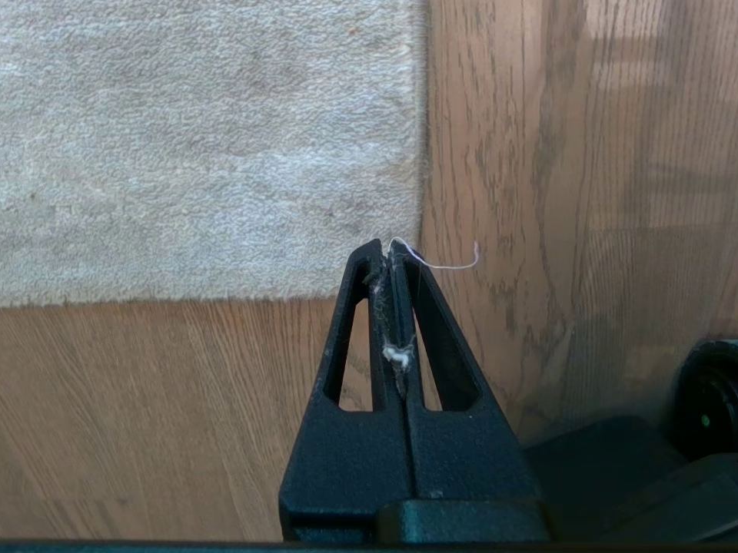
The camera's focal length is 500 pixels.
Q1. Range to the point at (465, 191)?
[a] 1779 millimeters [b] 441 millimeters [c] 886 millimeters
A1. [b] 441 millimeters

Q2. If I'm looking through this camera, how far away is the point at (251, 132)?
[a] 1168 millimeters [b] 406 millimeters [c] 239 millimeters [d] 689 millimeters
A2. [b] 406 millimeters

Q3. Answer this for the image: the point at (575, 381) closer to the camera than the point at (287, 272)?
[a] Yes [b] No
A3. [b] No

